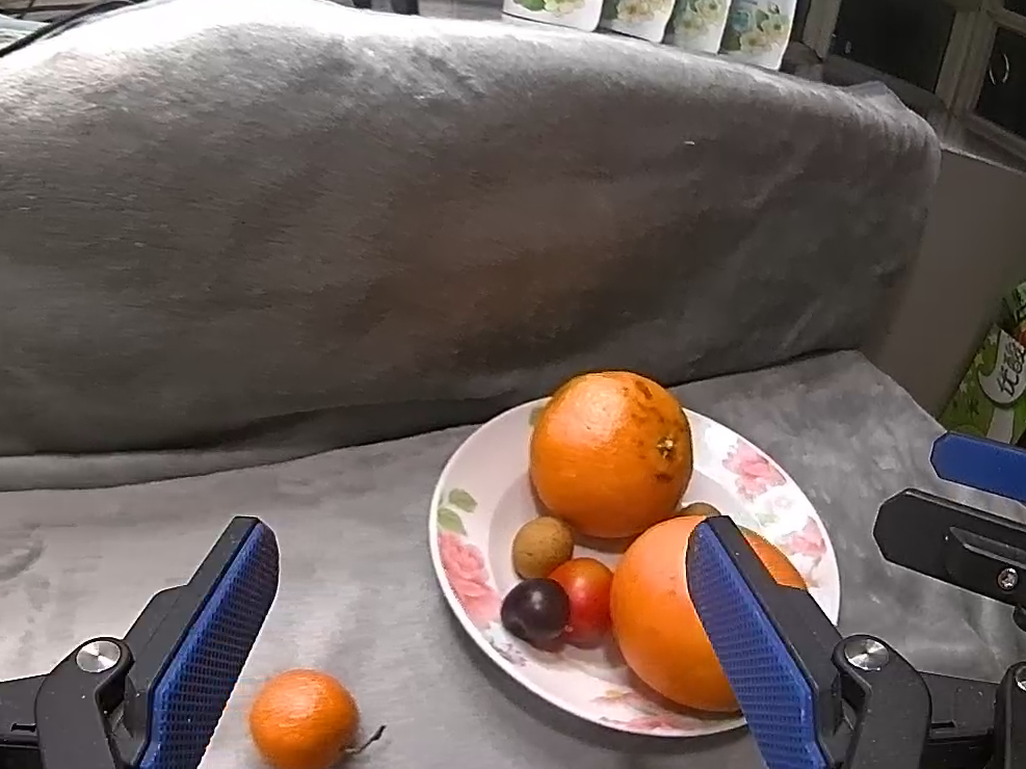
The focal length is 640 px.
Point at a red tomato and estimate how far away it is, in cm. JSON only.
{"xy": [584, 580], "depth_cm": 22.8}
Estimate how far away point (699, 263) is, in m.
0.34
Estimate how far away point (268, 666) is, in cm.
20.8
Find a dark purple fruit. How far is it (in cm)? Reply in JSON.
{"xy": [537, 608], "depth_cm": 20.7}
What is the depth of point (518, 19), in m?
0.43
